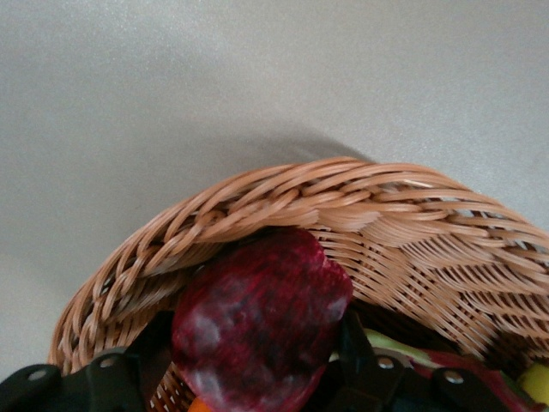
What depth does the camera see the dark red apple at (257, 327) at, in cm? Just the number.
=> 12.2
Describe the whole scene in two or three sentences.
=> A tan wicker basket sits on a plain grey surface, with a large dark red, mottled round item inside it between two black gripper fingers. More colourful items, including something green and red and something yellow-green, are partly visible at the lower right.
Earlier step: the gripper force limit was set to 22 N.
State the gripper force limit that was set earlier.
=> 22 N
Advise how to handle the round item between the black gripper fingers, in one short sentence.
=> Hold it with gentle, even pressure so it doesn't slip or bruise.
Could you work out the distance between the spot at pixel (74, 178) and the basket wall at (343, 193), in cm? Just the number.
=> 14.8
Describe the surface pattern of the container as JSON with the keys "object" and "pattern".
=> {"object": "basket", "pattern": "woven wicker"}
